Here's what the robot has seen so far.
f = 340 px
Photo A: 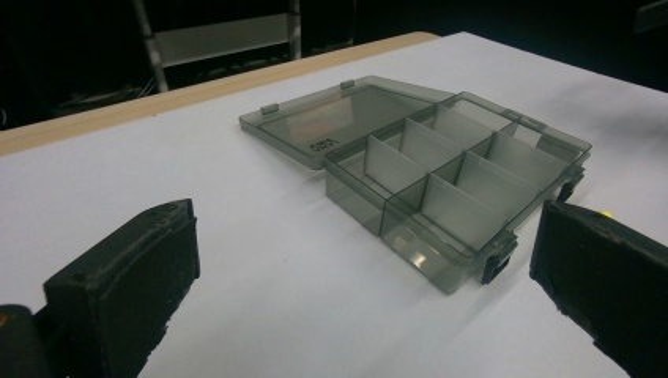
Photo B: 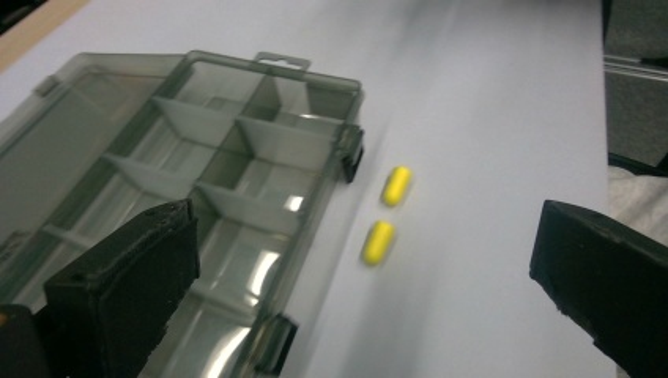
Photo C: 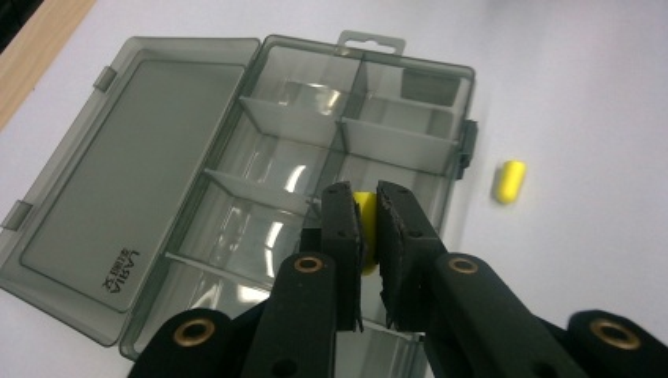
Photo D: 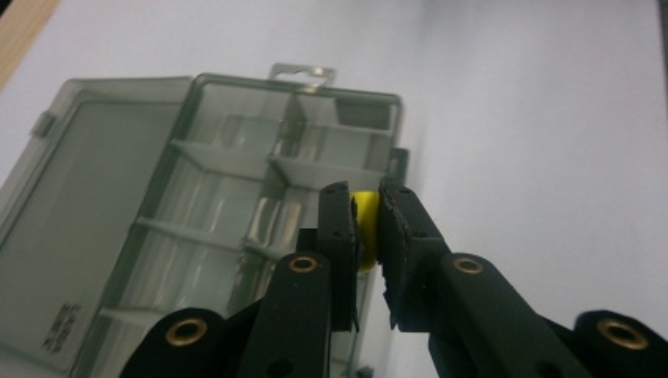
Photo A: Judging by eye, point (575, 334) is 0.209 m from the camera.
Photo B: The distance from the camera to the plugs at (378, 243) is 0.195 m.
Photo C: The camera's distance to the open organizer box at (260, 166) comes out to 0.231 m.
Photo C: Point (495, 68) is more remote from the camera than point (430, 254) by 0.162 m.
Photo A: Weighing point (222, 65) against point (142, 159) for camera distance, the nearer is point (142, 159).
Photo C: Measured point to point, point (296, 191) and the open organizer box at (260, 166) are 0.032 m apart.
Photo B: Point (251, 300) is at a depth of 0.192 m.
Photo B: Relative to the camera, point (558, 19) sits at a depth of 0.302 m.
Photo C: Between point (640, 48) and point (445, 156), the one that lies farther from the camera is point (640, 48).
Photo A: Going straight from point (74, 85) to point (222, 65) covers 0.791 m.
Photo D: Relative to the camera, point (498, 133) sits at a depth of 0.224 m.
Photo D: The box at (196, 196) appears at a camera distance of 0.231 m.
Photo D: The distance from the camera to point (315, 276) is 0.066 m.
